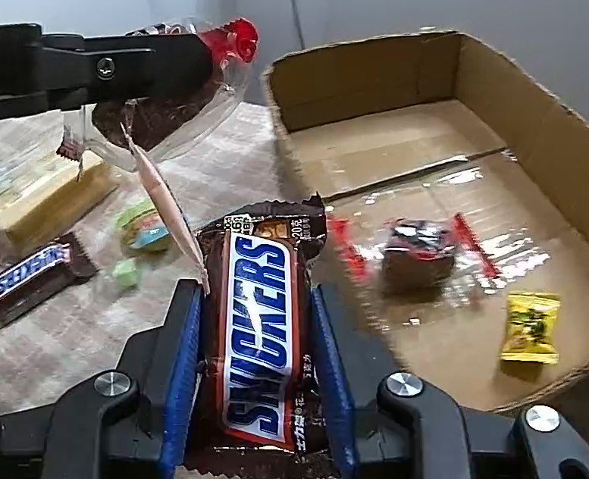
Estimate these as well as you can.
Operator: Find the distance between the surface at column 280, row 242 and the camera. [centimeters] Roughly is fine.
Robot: 12 centimeters.
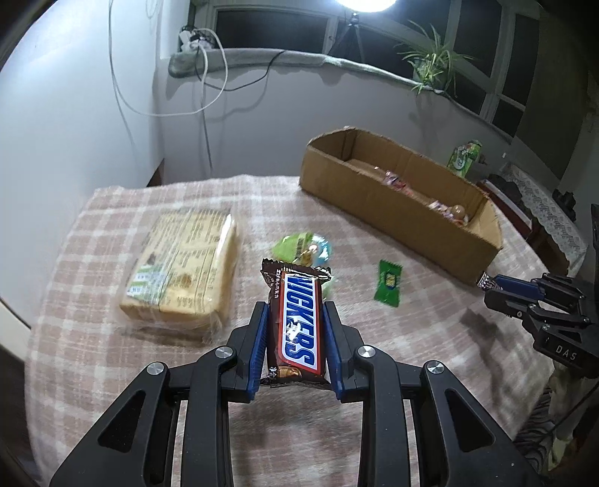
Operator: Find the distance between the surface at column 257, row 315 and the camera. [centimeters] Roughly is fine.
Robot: 10 centimeters.
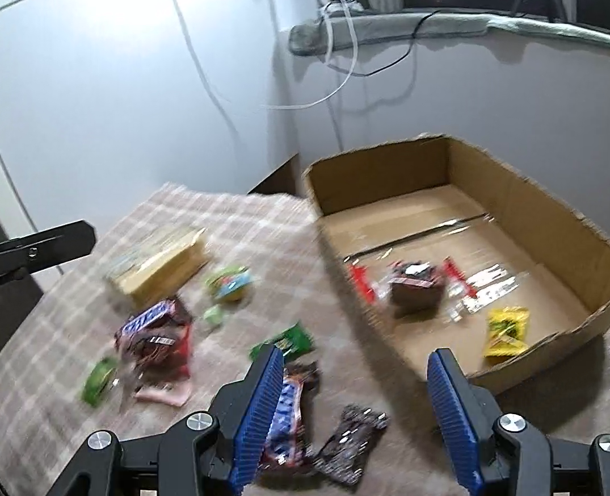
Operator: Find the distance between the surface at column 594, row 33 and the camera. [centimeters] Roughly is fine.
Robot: 35 centimeters.
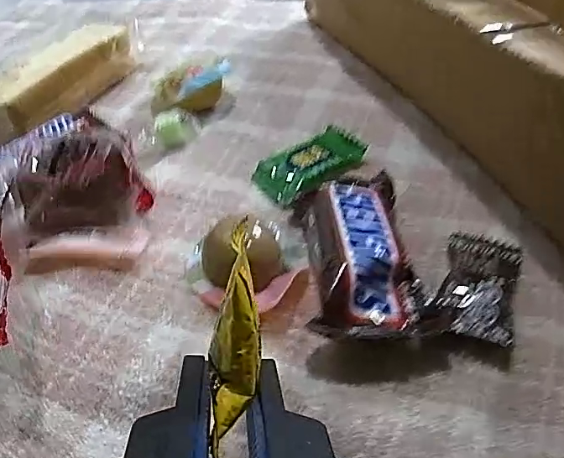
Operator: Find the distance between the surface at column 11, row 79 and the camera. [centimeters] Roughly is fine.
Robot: 25 centimeters.
